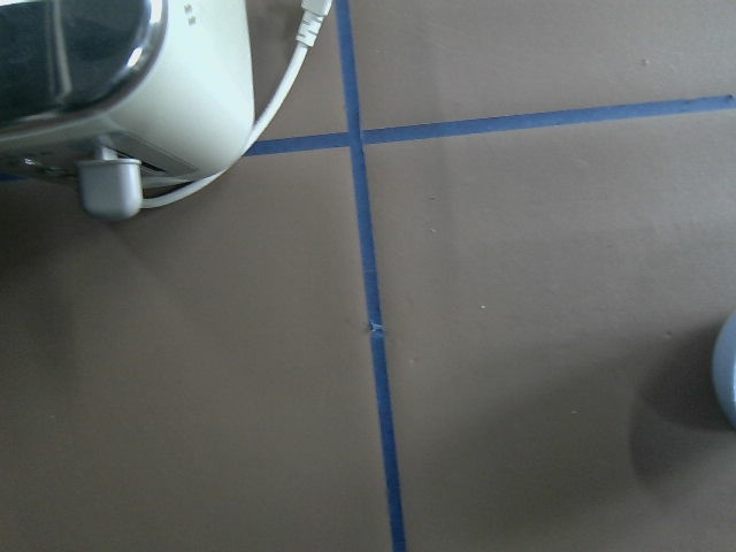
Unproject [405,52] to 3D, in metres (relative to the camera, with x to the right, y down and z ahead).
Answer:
(0.026, -0.159, 0.376)

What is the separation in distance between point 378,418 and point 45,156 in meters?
0.263

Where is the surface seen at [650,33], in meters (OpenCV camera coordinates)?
(0.196, -0.171, 0.371)

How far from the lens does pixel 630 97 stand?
37.3cm

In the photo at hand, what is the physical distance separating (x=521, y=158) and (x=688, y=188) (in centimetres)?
11.8

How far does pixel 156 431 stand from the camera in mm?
392

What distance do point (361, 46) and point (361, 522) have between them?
1.121 feet

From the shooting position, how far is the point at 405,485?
1.273 ft

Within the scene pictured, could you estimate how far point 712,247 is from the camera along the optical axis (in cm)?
37.5

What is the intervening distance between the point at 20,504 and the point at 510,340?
15.04 inches

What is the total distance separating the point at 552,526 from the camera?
38.6 cm

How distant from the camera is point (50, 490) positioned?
396mm

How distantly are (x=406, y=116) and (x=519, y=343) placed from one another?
180 mm

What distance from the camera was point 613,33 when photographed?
371 mm

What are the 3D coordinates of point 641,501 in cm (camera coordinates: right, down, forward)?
(19.6, 16.0, 38.4)

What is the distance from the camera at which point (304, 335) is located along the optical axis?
38.6 centimetres

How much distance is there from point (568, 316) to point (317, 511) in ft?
0.752

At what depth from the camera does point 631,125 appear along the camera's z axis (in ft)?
1.226
